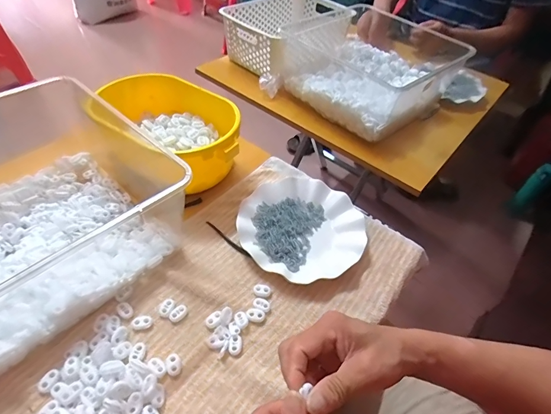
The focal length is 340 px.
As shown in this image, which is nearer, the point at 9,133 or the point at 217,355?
the point at 217,355

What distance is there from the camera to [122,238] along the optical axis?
0.468 meters

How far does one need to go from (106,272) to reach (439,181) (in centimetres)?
131.2

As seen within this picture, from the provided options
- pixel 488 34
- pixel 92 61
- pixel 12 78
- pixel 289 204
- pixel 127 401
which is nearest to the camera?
pixel 127 401

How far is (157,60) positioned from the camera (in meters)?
2.464

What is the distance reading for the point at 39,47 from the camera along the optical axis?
222.1 centimetres

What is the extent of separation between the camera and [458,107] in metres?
0.817

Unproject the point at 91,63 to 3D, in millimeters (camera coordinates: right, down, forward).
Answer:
(-1250, -977, 2320)

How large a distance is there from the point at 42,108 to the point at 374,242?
1.668m

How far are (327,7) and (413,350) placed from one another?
2.984ft

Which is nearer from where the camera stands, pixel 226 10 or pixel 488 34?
pixel 226 10

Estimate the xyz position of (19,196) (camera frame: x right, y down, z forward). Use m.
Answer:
(-0.365, -0.016, 0.487)

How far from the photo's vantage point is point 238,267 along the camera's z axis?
0.463 m

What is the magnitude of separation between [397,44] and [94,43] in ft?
6.712

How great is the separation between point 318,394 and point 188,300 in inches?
7.95

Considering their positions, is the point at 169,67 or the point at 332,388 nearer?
the point at 332,388

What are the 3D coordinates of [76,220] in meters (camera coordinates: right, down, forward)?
(-0.275, 0.018, 0.471)

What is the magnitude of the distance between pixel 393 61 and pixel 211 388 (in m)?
0.765

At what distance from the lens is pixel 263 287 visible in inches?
17.24

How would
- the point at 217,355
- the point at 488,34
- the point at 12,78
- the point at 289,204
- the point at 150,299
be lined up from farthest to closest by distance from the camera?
the point at 12,78, the point at 488,34, the point at 289,204, the point at 150,299, the point at 217,355

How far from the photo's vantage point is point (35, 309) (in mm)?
366

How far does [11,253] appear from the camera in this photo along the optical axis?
0.443 metres

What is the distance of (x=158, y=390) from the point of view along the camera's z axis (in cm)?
34.5
